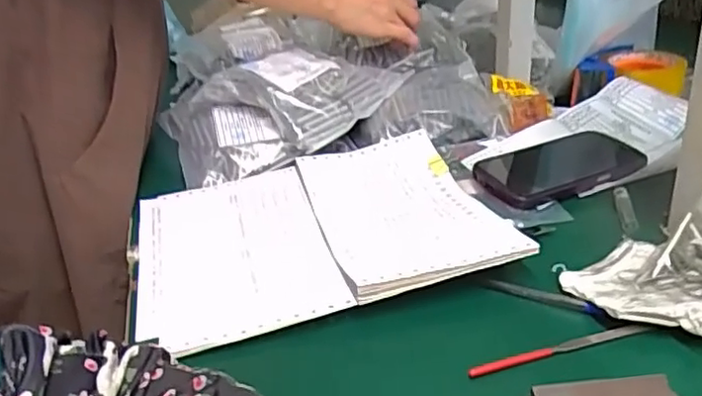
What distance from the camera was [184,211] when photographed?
1.999 feet

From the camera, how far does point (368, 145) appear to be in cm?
67.2

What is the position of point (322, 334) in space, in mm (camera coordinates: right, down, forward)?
(-20, 96, 447)

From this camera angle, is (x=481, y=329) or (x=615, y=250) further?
(x=615, y=250)

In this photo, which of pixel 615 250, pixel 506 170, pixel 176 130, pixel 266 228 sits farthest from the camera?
pixel 176 130

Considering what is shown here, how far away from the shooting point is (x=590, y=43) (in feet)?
2.504

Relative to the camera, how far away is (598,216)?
56.1 cm

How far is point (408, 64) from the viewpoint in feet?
2.721

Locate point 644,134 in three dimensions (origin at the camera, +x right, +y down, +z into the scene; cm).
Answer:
(32.2, -7.0, 69.7)

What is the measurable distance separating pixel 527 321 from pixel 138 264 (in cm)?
32.2

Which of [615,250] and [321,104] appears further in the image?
[321,104]

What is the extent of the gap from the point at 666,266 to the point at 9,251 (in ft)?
1.933

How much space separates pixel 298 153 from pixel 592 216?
11.46 inches

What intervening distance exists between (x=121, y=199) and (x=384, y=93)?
311 millimetres

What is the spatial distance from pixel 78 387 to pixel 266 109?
0.452 metres

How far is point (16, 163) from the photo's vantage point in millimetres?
597

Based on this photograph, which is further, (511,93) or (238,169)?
(511,93)

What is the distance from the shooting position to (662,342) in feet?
1.364

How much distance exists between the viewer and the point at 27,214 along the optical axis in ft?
2.020

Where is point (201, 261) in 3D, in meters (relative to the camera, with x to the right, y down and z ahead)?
(-0.128, 0.055, 0.542)

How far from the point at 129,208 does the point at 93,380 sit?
14.37 inches

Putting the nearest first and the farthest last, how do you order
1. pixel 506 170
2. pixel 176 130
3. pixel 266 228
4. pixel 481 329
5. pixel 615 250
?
1. pixel 481 329
2. pixel 615 250
3. pixel 266 228
4. pixel 506 170
5. pixel 176 130

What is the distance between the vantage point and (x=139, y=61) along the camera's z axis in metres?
0.676
